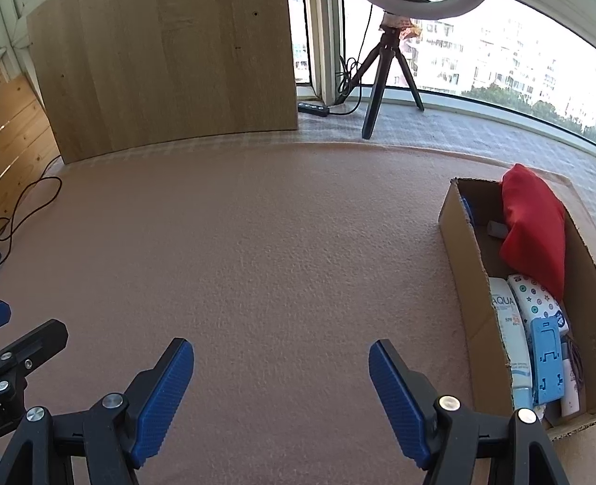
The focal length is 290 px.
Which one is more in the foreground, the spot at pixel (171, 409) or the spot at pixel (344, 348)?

the spot at pixel (171, 409)

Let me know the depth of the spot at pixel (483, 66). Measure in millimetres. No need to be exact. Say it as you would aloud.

four hundred sixty-one millimetres

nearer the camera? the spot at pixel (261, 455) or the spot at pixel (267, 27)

the spot at pixel (261, 455)

